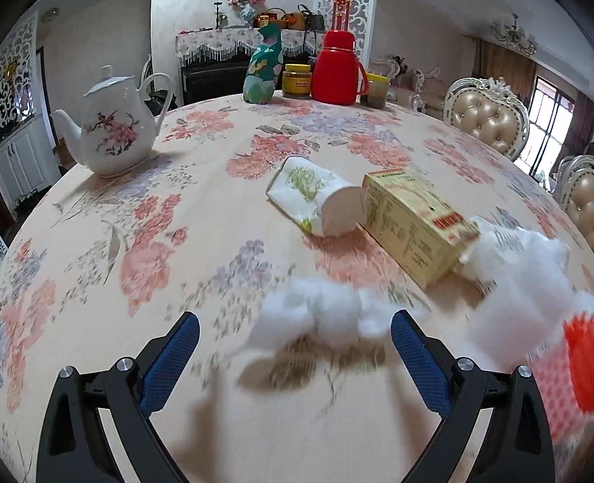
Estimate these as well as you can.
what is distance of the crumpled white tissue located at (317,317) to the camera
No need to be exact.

5in

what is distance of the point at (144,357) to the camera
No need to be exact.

3in

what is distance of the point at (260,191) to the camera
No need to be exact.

10in

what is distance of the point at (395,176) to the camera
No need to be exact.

8in

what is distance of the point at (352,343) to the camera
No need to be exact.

5in

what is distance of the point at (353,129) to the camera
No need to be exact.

17in

